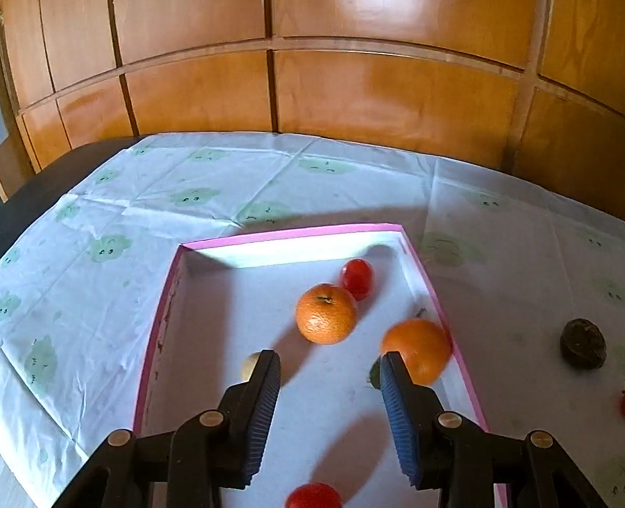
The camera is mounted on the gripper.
Behind pixel (188, 302), at a greater camera distance, sits pixel (220, 169), by 168 millimeters.
Between pixel (421, 171) and pixel (358, 476), the one closer to the camera is pixel (358, 476).
The distance from the camera to pixel (276, 45) is 413 millimeters.
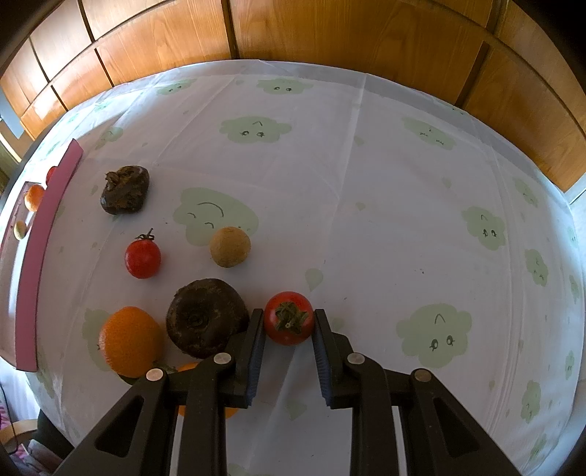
Between pixel (328, 298) and pixel (364, 93), the one closer to the camera is pixel (328, 298).
The distance from the camera to pixel (448, 186) is 161 millimeters.
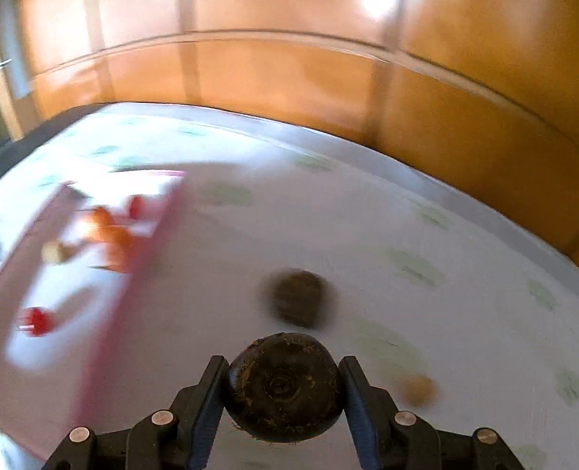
Between pixel (509, 262) and pixel (123, 249), the one closer to the camera is pixel (123, 249).
The distance from the camera to pixel (457, 360) is 195 millimeters.
